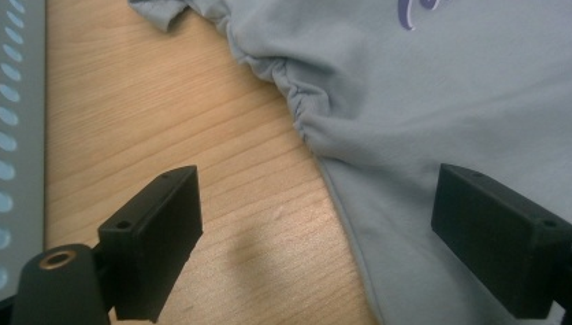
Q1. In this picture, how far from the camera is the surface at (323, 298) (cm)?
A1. 10.7 cm

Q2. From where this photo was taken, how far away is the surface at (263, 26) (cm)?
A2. 13.0 cm

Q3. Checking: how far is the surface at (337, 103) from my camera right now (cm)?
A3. 12.4 cm

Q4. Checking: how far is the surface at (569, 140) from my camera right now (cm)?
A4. 9.7 cm

